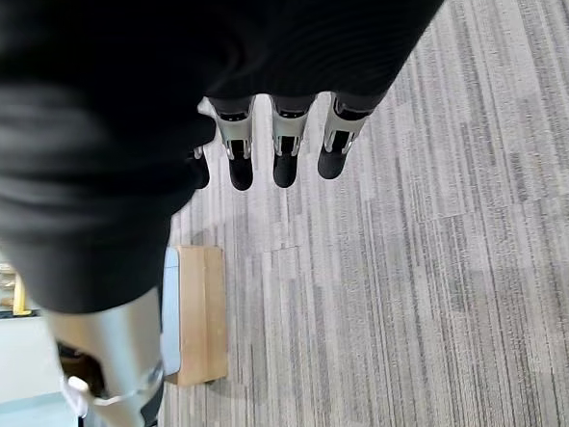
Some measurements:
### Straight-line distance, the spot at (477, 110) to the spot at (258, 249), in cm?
61.1cm

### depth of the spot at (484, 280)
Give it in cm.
53.2cm

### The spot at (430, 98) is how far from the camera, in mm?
621mm

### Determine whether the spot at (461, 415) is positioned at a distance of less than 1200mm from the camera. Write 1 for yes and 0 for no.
1

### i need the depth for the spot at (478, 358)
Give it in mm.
526mm

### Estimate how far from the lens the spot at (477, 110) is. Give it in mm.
569mm

